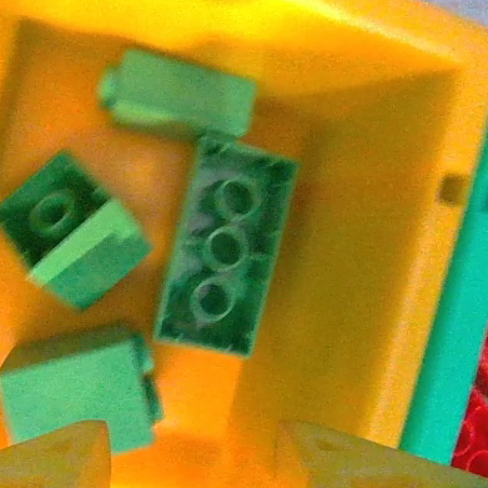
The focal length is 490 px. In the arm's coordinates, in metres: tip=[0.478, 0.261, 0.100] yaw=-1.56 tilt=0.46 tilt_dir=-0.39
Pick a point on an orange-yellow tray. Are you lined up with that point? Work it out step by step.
Orange-yellow tray: pixel (346, 46)
Spot straight below the gripper: (156, 370)
Offset right in the image ≈ 0.038 m
Offset up in the image ≈ 0.083 m
Image right, in the arm's axes = (cos(yaw), sin(yaw)) = (cos(-1.56), sin(-1.56)) = (0.011, -1.000)
Image up, in the arm's axes = (-sin(yaw), cos(yaw)) = (1.000, 0.011)
Move = offset right * image right + offset up * image up = 0.038 * (0.011, -1.000) + 0.083 * (1.000, 0.011) = (0.083, -0.037) m
Goal = tip + move = (0.478, 0.261) + (0.083, -0.037) = (0.561, 0.224) m
Distance to move = sqrt(0.083^2 + (-0.037)^2) = 0.091 m
Lined up (within 0.02 m)? 0.091 >= 0.02, so no
